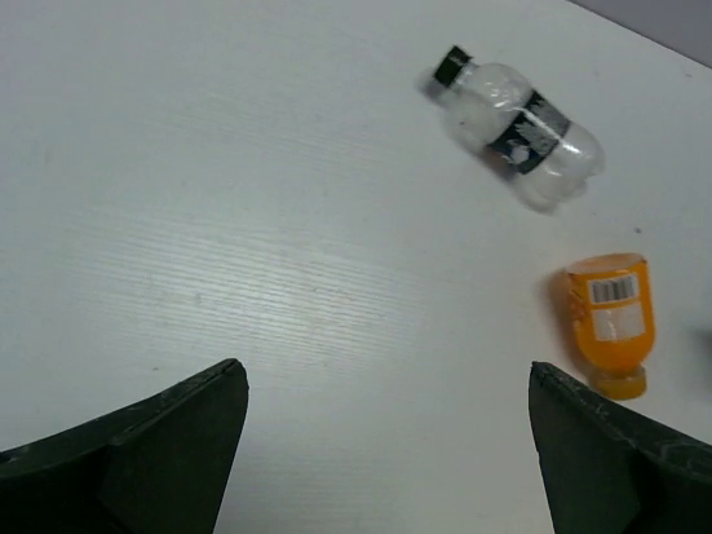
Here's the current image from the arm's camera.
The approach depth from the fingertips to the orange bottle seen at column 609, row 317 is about 17.6 cm.
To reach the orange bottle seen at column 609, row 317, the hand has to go right.
